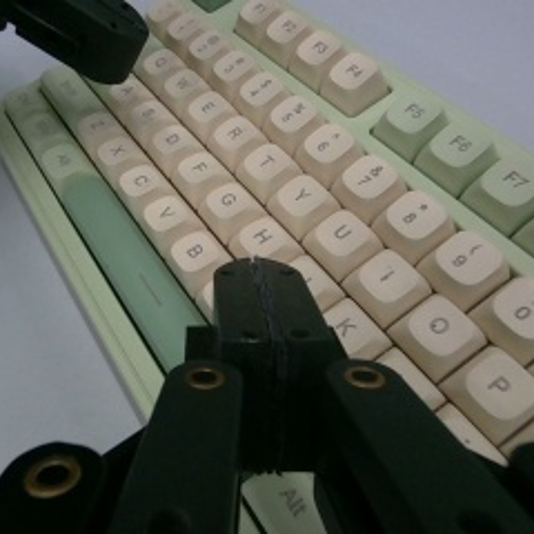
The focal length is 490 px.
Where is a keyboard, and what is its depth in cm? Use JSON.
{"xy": [268, 150], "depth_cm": 16.6}
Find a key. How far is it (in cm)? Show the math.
Position in the image: (490, 388)
Edge pixels: (470, 418), (520, 368)
Size in pixels = √((520 − 470)² + (418 − 368)²) = 71 px
Real size ≈ 1.7 cm
Distance from the camera = focal length × real size / size in pixels = 490 × 1.7 / 71 = 11.7 cm
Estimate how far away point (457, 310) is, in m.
0.125
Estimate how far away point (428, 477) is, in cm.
4.9
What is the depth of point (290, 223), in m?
0.153
